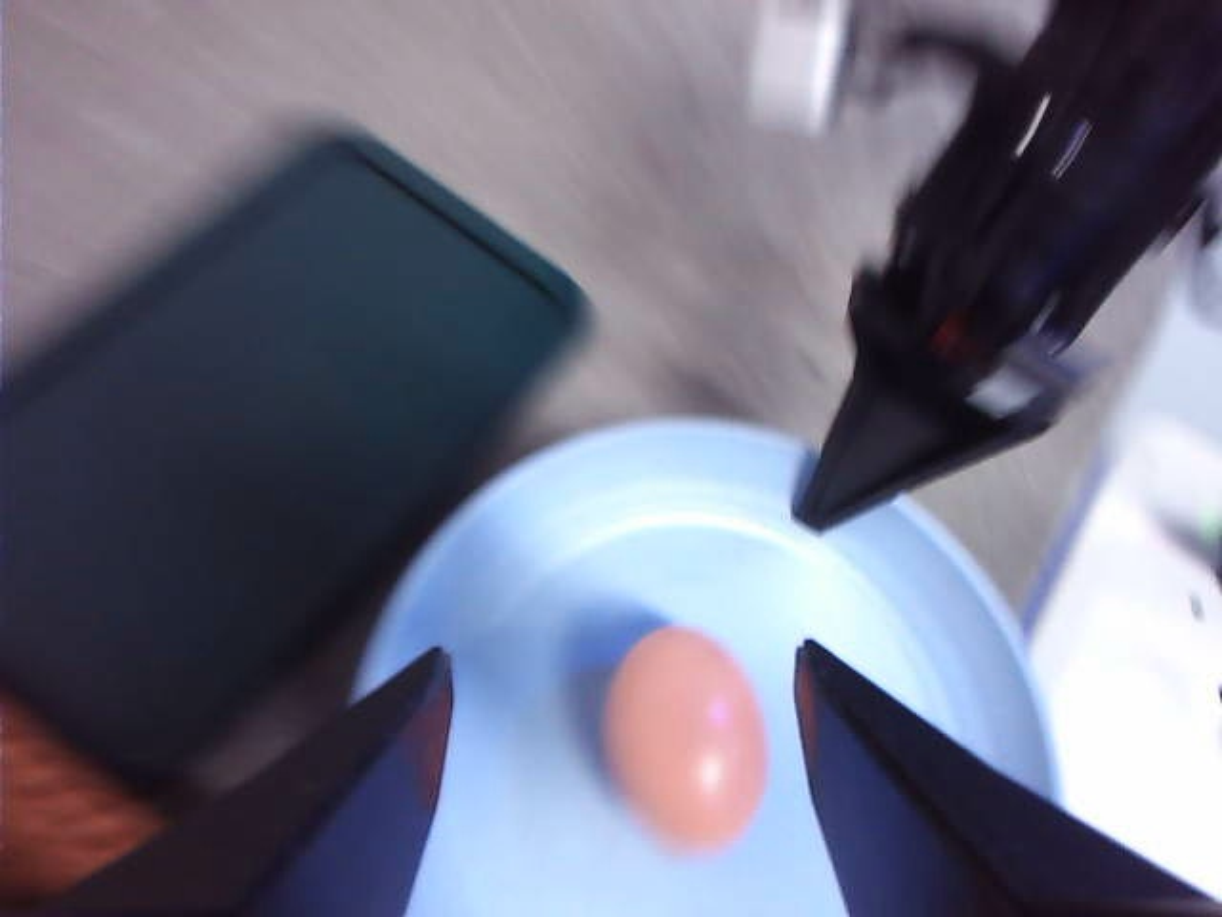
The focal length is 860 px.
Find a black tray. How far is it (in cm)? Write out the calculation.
Location: (251, 440)
Endpoints: (13, 691), (446, 189)
Apparent size = √((446 − 13)² + (691 − 189)²) = 663 px
True size ≈ 25.6 cm
Depth = focal length × true size ÷ apparent size = 860 × 25.6 ÷ 663 = 33.2 cm
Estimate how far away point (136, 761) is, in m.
0.28
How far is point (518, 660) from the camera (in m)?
0.30
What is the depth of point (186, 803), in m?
0.28
